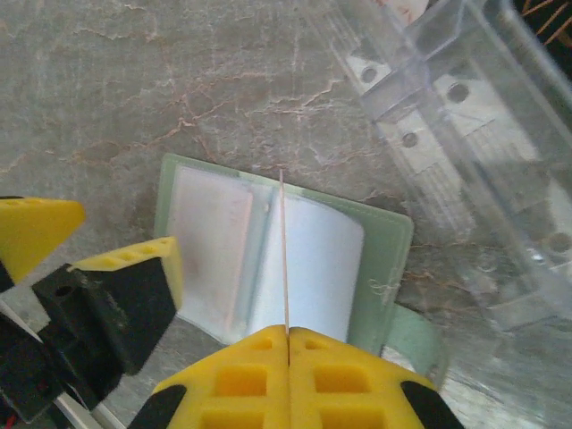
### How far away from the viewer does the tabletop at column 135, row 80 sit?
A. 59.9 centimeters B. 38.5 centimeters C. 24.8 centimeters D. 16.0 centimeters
C.

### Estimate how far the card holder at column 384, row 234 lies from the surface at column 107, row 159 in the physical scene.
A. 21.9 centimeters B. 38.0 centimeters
A.

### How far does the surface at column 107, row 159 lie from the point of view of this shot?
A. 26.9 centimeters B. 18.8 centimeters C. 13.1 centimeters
A.

